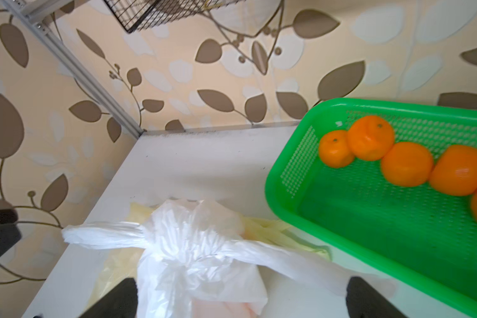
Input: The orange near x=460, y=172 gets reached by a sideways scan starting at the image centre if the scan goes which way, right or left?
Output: Right
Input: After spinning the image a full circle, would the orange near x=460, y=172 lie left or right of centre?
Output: Right
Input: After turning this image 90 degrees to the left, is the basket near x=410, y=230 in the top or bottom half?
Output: Top
